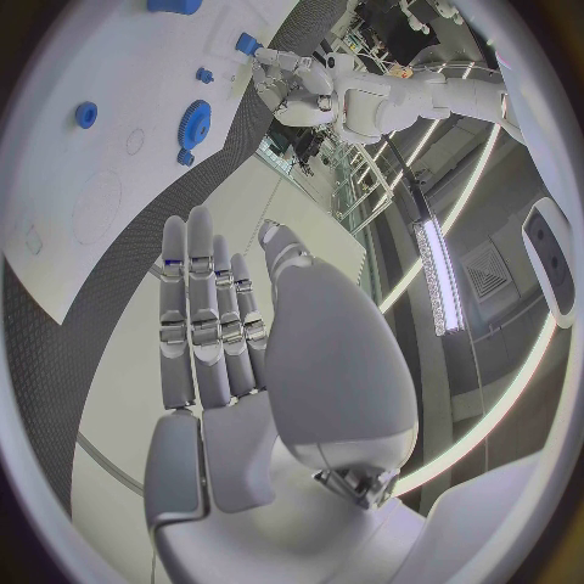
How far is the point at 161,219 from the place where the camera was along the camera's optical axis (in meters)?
0.230

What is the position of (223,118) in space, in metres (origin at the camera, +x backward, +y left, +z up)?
(-0.221, 0.114, 0.250)

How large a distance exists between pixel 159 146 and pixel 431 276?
0.780m

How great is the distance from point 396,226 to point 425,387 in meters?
1.964

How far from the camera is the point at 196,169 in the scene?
0.256 metres

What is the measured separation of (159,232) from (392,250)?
278.3 centimetres

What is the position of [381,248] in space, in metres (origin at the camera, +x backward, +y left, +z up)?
(-2.414, -1.571, 0.561)

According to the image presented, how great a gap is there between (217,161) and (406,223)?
279.8 centimetres

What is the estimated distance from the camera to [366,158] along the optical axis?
0.986 meters

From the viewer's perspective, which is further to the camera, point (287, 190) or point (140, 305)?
point (287, 190)

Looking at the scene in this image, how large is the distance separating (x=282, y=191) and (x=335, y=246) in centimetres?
53.6

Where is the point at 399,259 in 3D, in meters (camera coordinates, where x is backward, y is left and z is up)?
(-2.099, -1.696, 0.377)

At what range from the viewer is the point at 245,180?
1.021 m

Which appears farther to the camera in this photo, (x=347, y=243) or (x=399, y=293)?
(x=399, y=293)

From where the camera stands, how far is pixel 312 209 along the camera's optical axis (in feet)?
3.892

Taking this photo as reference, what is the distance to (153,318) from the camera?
810mm

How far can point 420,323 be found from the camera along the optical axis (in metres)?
1.603

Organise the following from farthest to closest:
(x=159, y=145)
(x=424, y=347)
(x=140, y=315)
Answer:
(x=424, y=347), (x=140, y=315), (x=159, y=145)

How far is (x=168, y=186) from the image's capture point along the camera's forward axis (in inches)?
7.88

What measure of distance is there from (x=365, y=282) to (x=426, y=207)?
1943 mm

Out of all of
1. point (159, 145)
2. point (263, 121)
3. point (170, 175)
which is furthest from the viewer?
point (263, 121)

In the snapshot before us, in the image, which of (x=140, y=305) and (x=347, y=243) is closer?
(x=140, y=305)

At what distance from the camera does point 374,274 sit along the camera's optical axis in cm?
227.0
